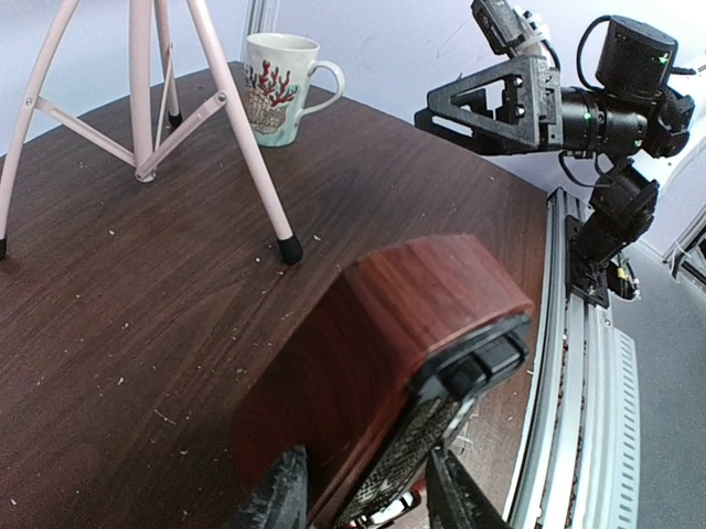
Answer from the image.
Prompt: How far sideways must you move the gripper to be aligned with the white mug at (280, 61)?
Response: 0.103 m left, approximately.

Prompt: Where is the white mug vertically relative to where my hand is pointing, in the wrist camera image?
Response: Go 0.154 m up.

Prompt: Given the gripper's current pointing direction, how far ahead of the fingertips is the white mug?
Response: 0.377 m more.

